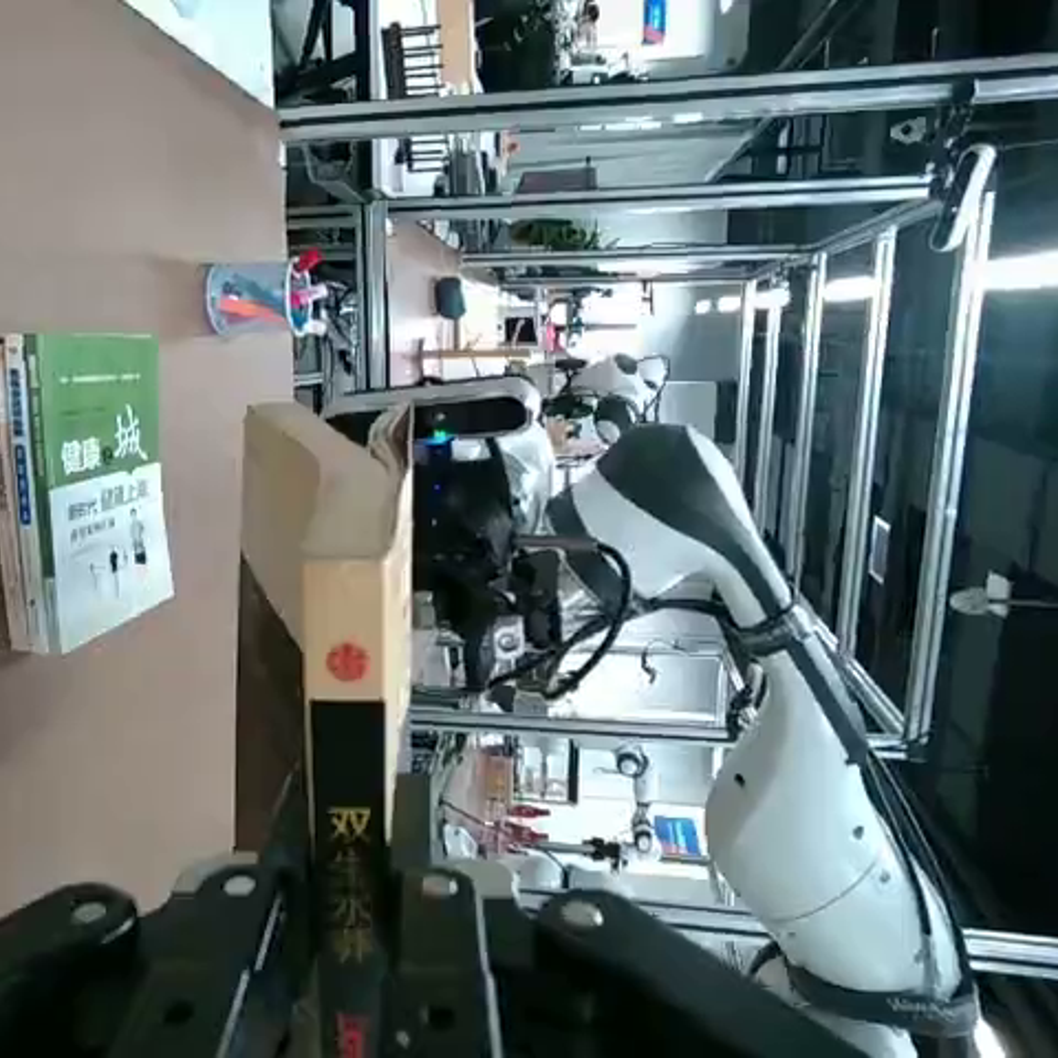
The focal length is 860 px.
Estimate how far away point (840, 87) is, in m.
0.990
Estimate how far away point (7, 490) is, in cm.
61.9
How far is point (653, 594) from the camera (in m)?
0.537
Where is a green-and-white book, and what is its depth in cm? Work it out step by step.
Location: (93, 384)
Endpoints: (89, 336), (108, 628)
Span in the image = sqrt((108 - 89)^2 + (628 - 336)^2) = 293 px
Physical span ≈ 23.5 cm
Depth = focal length * physical span / span in the image = 860 * 23.5 / 293 = 69.0 cm
